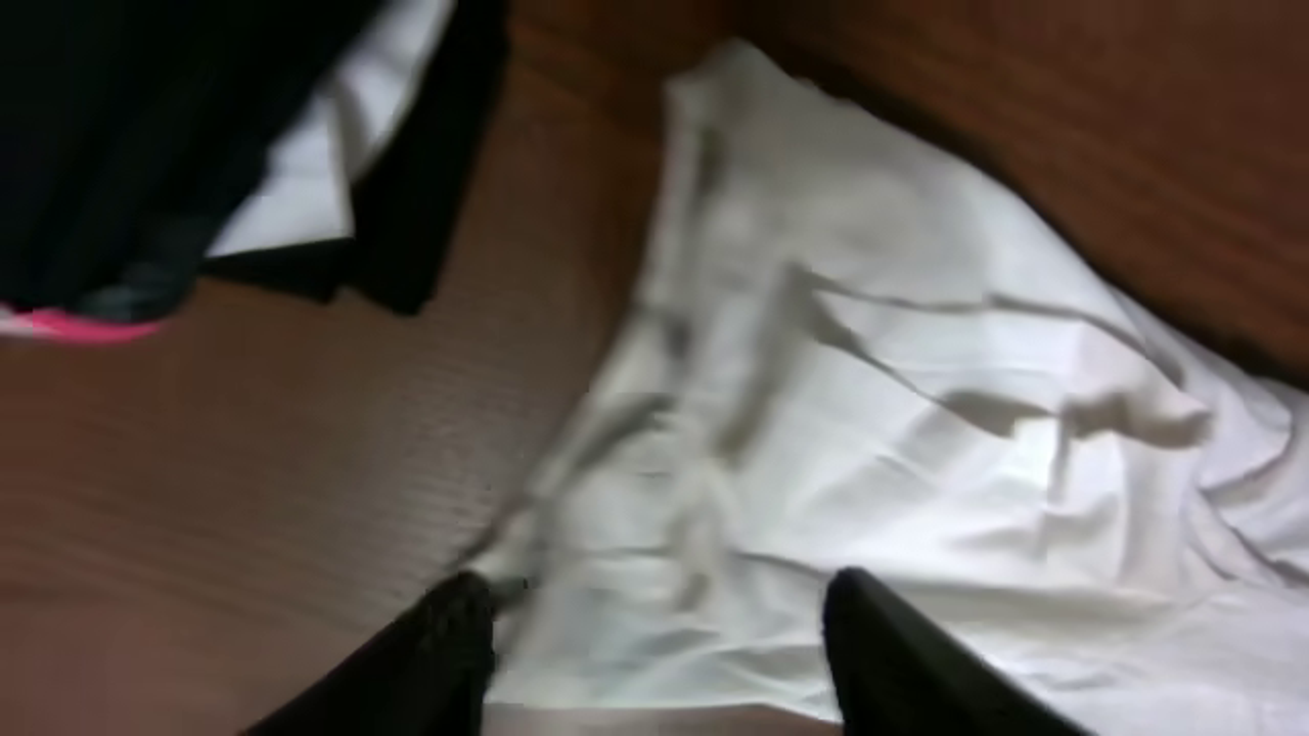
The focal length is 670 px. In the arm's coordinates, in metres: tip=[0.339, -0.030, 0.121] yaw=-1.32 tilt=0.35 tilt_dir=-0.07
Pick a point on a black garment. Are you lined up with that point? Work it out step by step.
Black garment: pixel (164, 146)
Where the gripper would land: (610, 421)
Error right in the picture ≈ -0.093 m
Error up in the picture ≈ 0.072 m
Picture right, in the arm's axes = (cos(yaw), sin(yaw)) = (cos(-1.32), sin(-1.32)) = (0.248, -0.969)
Picture up, in the arm's axes = (-sin(yaw), cos(yaw)) = (0.969, 0.248)
Move = error right · picture right + error up · picture up = -0.093 · (0.248, -0.969) + 0.072 · (0.969, 0.248) = (0.047, 0.108) m
Goal = tip + move = (0.339, -0.030) + (0.047, 0.108) = (0.386, 0.078) m
Distance to move = √(0.047² + 0.108²) = 0.118 m
Lined up (within 0.02 m)? 0.118 ≥ 0.02, so no
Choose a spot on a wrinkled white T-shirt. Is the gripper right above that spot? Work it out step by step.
Wrinkled white T-shirt: pixel (921, 409)
Where the gripper would land: (610, 421)
Error right in the picture ≈ 0.105 m
Error up in the picture ≈ 0.005 m
Picture right, in the arm's axes = (cos(yaw), sin(yaw)) = (cos(-1.32), sin(-1.32)) = (0.248, -0.969)
Picture up, in the arm's axes = (-sin(yaw), cos(yaw)) = (0.969, 0.248)
Move = error right · picture right + error up · picture up = 0.105 · (0.248, -0.969) + 0.005 · (0.969, 0.248) = (0.031, -0.101) m
Goal = tip + move = (0.339, -0.030) + (0.031, -0.101) = (0.370, -0.131) m
Distance to move = √(0.031² + (-0.101)²) = 0.106 m
Lined up (within 0.02 m)? 0.106 ≥ 0.02, so no
